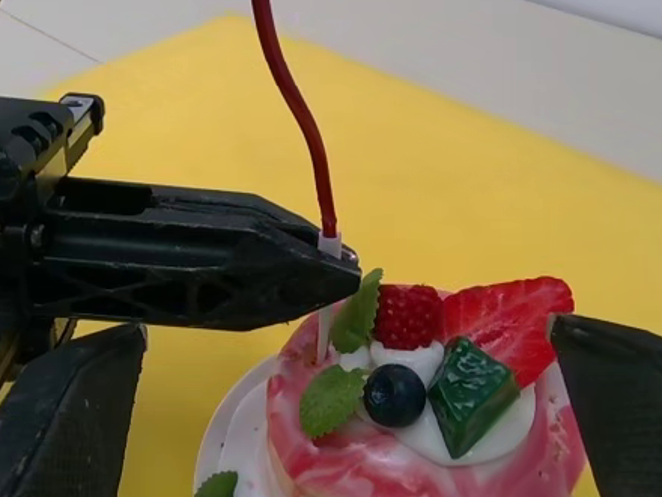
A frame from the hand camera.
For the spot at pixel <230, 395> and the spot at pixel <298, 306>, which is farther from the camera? the spot at pixel <230, 395>
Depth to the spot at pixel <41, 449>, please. around 5.9 cm
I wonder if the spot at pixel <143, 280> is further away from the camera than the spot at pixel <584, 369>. yes
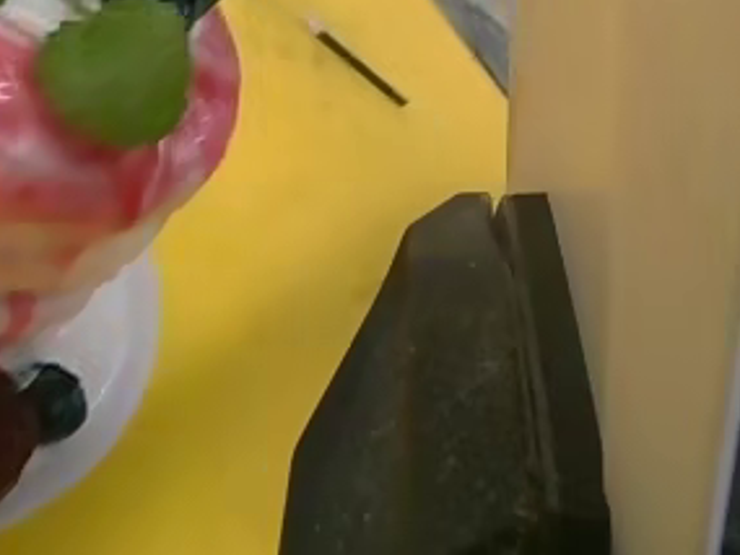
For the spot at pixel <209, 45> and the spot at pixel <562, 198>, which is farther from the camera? the spot at pixel <209, 45>
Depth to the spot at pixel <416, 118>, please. around 39.5 cm
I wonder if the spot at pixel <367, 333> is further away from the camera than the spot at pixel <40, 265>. no
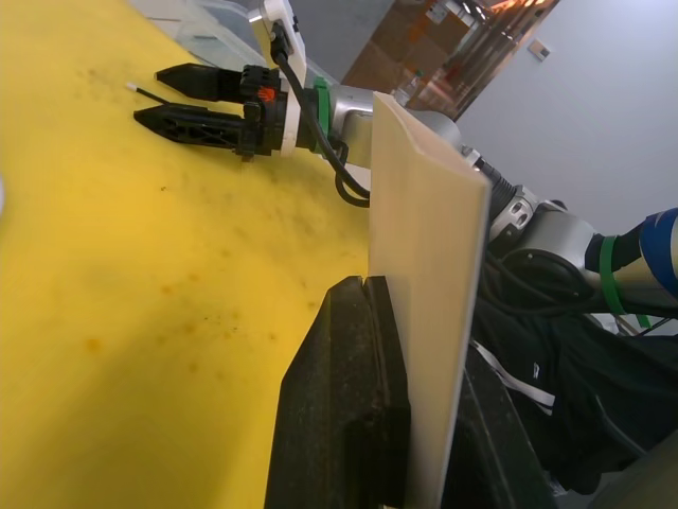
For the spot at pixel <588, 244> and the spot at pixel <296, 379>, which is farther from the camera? the spot at pixel <588, 244>
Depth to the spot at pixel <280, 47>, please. around 27.6 cm
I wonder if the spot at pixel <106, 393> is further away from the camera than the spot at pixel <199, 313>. no
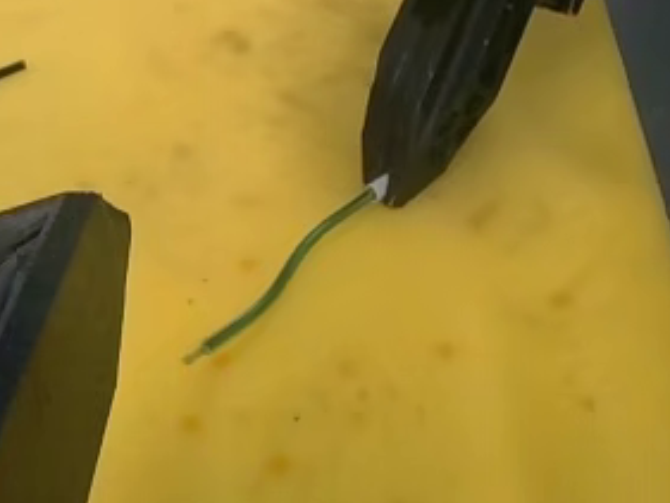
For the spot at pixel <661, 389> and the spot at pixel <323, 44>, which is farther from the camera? the spot at pixel <323, 44>
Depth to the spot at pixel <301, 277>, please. around 25.7 cm
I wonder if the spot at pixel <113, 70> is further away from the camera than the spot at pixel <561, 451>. yes
